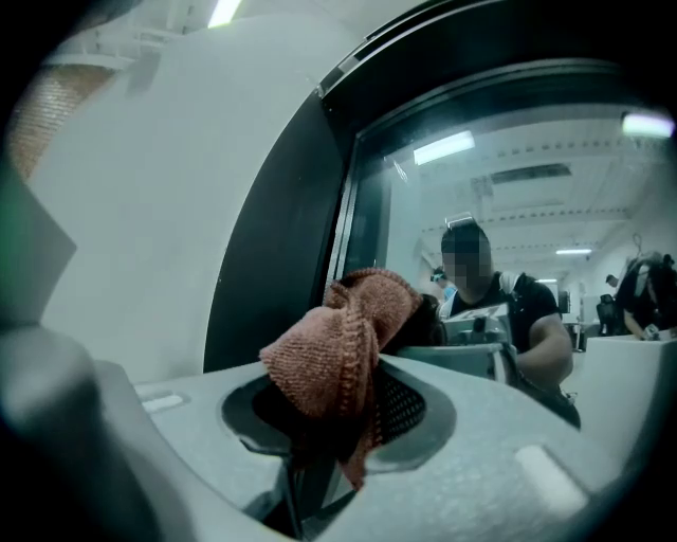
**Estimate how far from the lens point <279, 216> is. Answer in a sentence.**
Judging by eye, point <279, 216> is 14.5 cm from the camera.

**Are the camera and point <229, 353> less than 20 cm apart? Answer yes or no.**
yes

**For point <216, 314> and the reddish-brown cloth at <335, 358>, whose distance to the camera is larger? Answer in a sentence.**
Between the reddish-brown cloth at <335, 358> and point <216, 314>, the one that lies farther from the camera is point <216, 314>.

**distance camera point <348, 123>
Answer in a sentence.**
Point <348, 123> appears at a camera distance of 21.4 cm.

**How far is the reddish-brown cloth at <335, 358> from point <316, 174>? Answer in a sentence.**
The distance separating the reddish-brown cloth at <335, 358> and point <316, 174> is roughly 19.1 cm.

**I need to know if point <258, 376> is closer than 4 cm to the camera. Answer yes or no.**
no

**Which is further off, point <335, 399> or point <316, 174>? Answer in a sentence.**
Between point <316, 174> and point <335, 399>, the one that lies farther from the camera is point <316, 174>.

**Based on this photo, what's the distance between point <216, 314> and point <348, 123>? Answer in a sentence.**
Between point <216, 314> and point <348, 123>, the distance is 32.4 cm.

